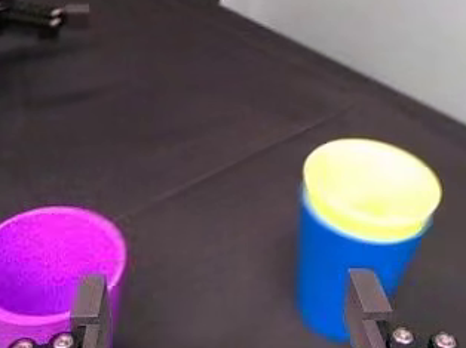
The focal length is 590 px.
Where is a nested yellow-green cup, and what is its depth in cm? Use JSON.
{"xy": [373, 190], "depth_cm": 28.6}
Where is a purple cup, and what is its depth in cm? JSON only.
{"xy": [43, 279], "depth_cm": 28.1}
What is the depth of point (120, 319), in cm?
31.7
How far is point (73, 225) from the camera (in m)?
0.271
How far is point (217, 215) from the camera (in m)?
0.394
